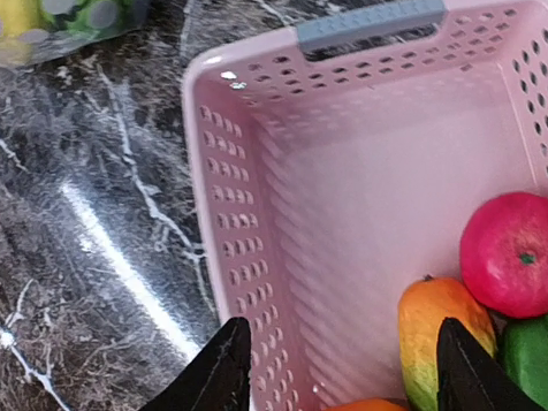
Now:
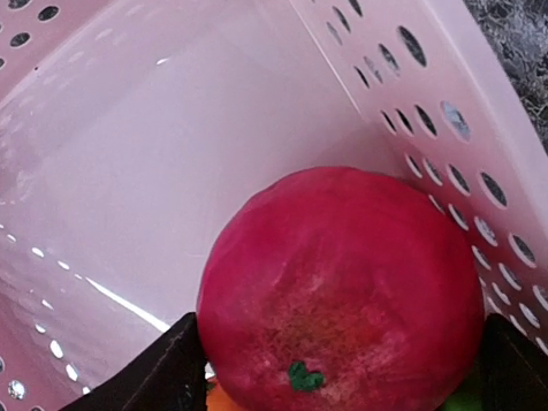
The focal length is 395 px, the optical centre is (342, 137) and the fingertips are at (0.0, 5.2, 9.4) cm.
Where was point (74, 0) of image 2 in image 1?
[420, 66]
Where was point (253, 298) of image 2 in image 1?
[509, 225]
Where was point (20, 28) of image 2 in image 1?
[391, 65]
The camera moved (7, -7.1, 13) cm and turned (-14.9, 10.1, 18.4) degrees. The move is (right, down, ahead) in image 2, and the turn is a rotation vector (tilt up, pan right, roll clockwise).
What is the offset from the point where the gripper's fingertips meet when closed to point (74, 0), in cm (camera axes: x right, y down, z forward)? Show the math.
Match in image 1: (420, 66)
Lens distortion: too large to triangulate
Estimated depth ≈ 10.4 cm
Right of the camera ≈ -8.9 cm
Down from the camera ≈ -4.5 cm
Offset = (right, down, depth) − fingertips = (-8.9, -4.5, 10.4) − (0.0, 5.2, 9.4) = (-8.9, -9.7, 1.0) cm
Between the fingers? no
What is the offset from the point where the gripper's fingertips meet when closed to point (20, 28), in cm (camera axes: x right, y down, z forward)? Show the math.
Match in image 1: (391, 65)
Lens distortion: too large to triangulate
Estimated depth ≈ 9.4 cm
Right of the camera ≈ -10.4 cm
Down from the camera ≈ -3.5 cm
Offset = (right, down, depth) − fingertips = (-10.4, -3.5, 9.4) − (0.0, 5.2, 9.4) = (-10.4, -8.7, 0.0) cm
Between the fingers? no
